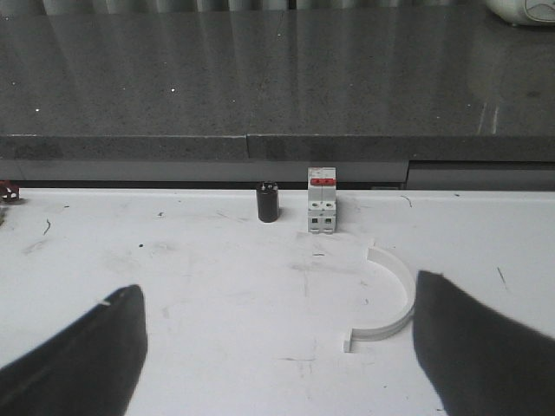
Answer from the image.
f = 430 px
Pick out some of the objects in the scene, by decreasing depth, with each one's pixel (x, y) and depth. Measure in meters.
1. black cylinder: [267, 191], 0.561 m
2. white circuit breaker: [322, 181], 0.534 m
3. dark red object: [331, 182], 0.532 m
4. white curved plastic part: [383, 257], 0.509 m

